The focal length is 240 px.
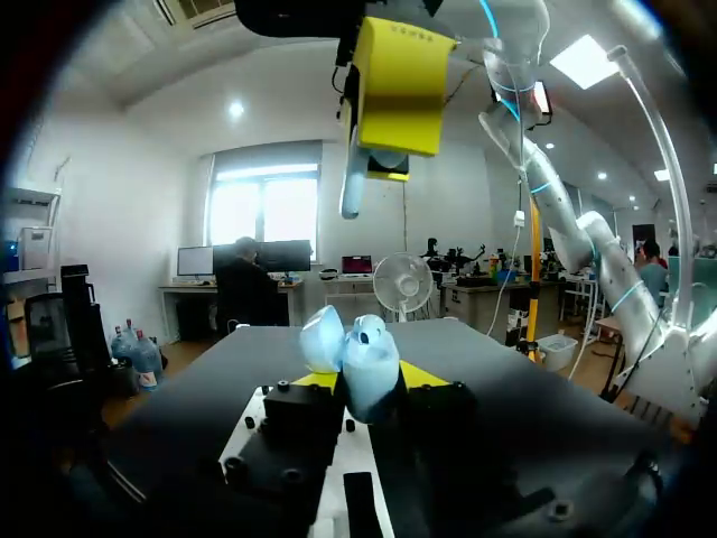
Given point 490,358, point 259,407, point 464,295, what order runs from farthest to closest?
point 464,295, point 490,358, point 259,407

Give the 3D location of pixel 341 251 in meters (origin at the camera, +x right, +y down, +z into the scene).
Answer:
(-0.333, -0.269, 2.806)

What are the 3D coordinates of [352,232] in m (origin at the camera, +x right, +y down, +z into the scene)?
(-0.199, -0.498, 2.802)

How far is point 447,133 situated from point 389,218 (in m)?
1.42

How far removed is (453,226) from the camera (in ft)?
9.47

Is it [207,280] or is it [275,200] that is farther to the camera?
[275,200]

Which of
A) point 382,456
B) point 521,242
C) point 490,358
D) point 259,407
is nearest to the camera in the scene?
point 382,456

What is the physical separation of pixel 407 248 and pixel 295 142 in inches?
79.27

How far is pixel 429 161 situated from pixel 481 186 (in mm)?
814

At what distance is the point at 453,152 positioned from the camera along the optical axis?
9.221 feet

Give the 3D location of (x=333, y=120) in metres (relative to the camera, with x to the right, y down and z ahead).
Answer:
(-0.404, -1.741, 2.246)

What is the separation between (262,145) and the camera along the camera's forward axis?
2.60 meters

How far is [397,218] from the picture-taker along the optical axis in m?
2.83

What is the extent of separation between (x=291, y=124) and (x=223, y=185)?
1.29 meters

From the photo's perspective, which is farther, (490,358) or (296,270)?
(296,270)

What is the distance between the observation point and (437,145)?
5.3cm

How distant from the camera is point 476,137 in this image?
2577 mm

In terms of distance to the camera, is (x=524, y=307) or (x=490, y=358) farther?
(x=524, y=307)

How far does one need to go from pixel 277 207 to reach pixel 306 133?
101.4cm

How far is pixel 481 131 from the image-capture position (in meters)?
2.44

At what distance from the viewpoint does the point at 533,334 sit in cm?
84.9

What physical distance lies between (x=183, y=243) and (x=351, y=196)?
3407 mm

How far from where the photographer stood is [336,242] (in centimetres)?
279.4
